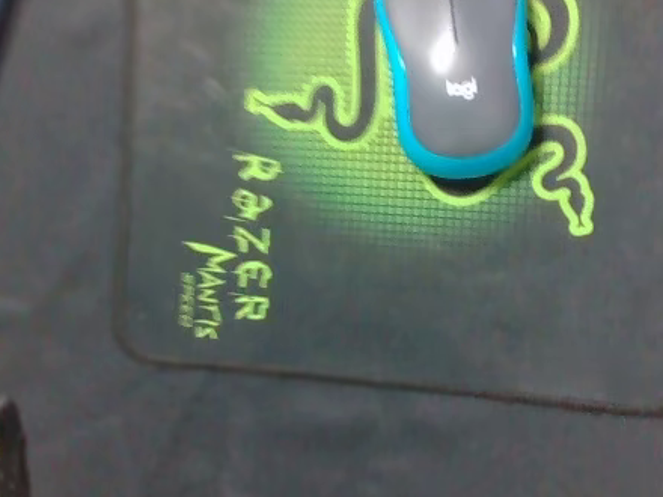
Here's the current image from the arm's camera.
Operator: How far back from the lens is pixel 479,234?
A) 78.1 centimeters B) 9.8 centimeters C) 39.1 centimeters D) 19.6 centimeters
Robot: C
Operator: Find the depth of the mouse located at 454,56.
A) 18.1 centimeters B) 34.9 centimeters C) 9.4 centimeters
Robot: B
Operator: From this vantage point, how far off is pixel 143,9?
A) 40.5 centimeters B) 84.3 centimeters C) 19.4 centimeters
Robot: A
